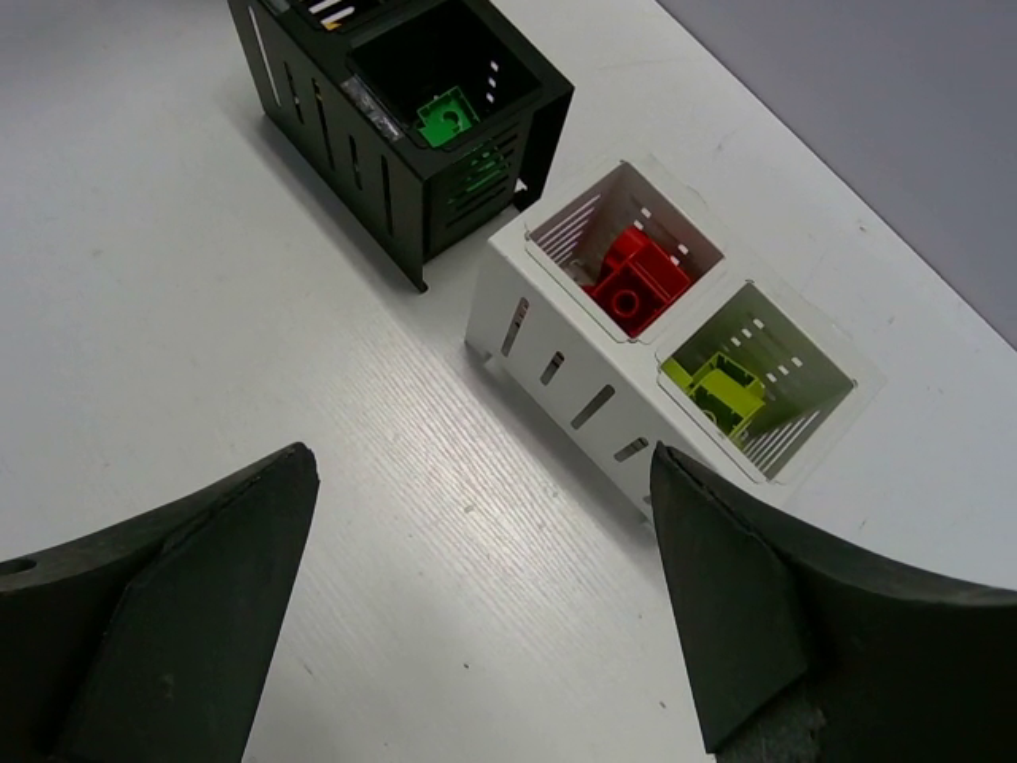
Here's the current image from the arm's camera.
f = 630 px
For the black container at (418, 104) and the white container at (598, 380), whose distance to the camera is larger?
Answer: black container
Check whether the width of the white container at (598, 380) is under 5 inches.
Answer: No.
